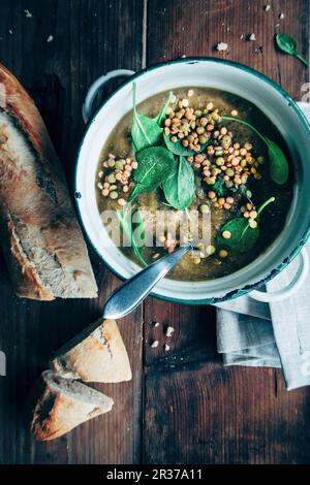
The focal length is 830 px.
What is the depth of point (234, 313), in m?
0.693
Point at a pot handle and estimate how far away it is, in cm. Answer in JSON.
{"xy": [96, 89], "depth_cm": 64.0}
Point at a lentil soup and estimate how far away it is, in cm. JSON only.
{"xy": [203, 173], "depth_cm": 64.6}
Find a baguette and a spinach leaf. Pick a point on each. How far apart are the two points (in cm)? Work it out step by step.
Baguette: at (64, 406), depth ≈ 67.9 cm
Spinach leaf: at (144, 129), depth ≈ 63.8 cm
Gap in the image plane ≈ 23.1 cm
Depth gap = 67.9 - 63.8 = 4.1 cm
Distance = sqrt(gap in the image plane^2 + depth gap^2) = sqrt(23.1^2 + 4.1^2) = 23.5 cm
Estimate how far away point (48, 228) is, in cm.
66.4
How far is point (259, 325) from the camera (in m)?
0.693
